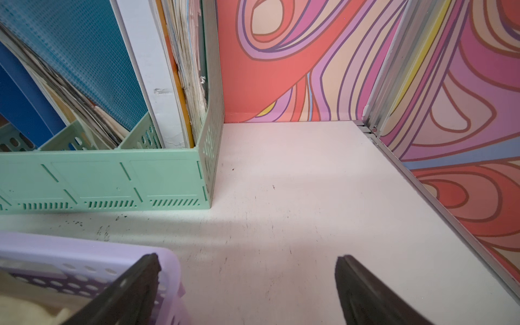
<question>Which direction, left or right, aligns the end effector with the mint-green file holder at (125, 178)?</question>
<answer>left</answer>
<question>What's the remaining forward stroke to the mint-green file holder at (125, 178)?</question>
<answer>~115 millimetres</answer>
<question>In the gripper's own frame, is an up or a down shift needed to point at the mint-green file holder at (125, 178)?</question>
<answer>down</answer>
